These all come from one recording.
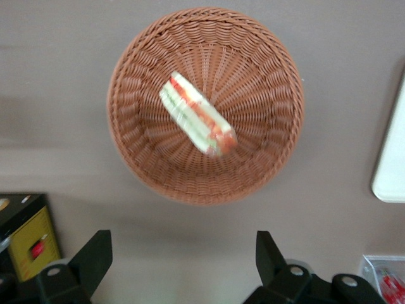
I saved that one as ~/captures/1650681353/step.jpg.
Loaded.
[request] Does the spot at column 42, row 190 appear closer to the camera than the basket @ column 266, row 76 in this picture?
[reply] no
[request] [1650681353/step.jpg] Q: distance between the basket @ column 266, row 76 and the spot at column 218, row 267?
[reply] It's about 39.9 centimeters.
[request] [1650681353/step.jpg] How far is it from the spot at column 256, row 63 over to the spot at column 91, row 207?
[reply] Around 40.5 centimeters.
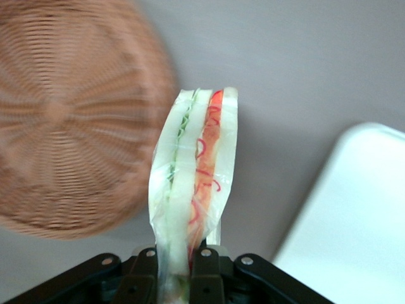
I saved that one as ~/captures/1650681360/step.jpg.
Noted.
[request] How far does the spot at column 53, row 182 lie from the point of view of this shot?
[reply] About 31.2 centimeters from the camera.
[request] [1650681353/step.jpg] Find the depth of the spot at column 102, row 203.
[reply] Roughly 48.3 centimeters.
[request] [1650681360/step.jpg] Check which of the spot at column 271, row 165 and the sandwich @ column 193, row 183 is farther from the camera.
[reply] The spot at column 271, row 165 is more distant.
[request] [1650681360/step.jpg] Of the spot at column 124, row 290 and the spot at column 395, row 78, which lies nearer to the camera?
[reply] The spot at column 124, row 290 is nearer the lens.
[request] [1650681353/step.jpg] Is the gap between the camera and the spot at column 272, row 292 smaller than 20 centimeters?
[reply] yes
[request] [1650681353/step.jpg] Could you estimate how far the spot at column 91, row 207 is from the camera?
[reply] The camera is 48.6 centimeters from the spot at column 91, row 207.
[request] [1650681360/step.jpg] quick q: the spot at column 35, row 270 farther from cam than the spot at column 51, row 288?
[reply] yes
